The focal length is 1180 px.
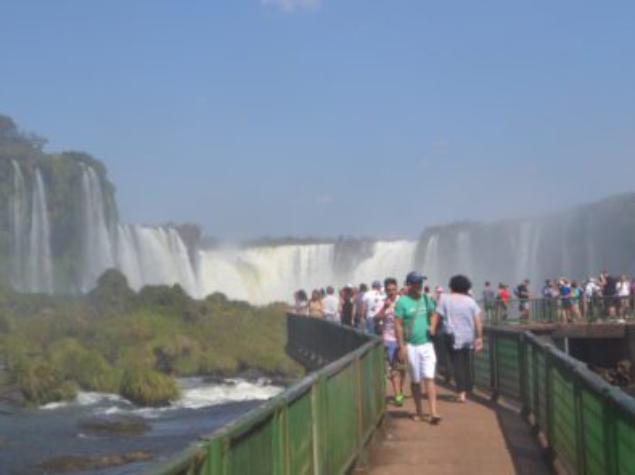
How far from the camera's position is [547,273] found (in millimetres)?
77246

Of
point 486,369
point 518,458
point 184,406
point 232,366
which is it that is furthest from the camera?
point 232,366

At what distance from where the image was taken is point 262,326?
47.3 m

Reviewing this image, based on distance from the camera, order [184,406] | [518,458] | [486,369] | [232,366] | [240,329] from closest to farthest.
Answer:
[518,458] < [486,369] < [184,406] < [232,366] < [240,329]

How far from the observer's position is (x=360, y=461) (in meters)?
10.4

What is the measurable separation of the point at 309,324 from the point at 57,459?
245 inches

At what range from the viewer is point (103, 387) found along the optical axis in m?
31.8

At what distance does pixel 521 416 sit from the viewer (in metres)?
14.0

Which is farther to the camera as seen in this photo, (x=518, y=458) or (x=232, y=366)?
(x=232, y=366)

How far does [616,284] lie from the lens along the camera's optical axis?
109 feet

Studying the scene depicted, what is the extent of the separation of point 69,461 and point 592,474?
568 inches

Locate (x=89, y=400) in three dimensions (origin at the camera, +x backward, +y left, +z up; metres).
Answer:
(-29.96, 5.82, -4.16)

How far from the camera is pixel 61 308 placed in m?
51.8

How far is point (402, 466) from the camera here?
34.3 ft

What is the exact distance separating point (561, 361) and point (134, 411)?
20115 millimetres

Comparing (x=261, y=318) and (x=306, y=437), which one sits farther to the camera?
(x=261, y=318)

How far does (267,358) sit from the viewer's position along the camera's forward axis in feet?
130

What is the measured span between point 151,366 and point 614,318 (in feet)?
48.7

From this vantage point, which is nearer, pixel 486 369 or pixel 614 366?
pixel 486 369

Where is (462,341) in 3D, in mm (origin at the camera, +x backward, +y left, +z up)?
(-13238, -1621, -1162)

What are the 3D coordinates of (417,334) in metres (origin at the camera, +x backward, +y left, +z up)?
(-12.10, -1.02, -1.00)

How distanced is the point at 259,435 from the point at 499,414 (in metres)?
8.51

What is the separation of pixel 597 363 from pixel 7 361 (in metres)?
17.4
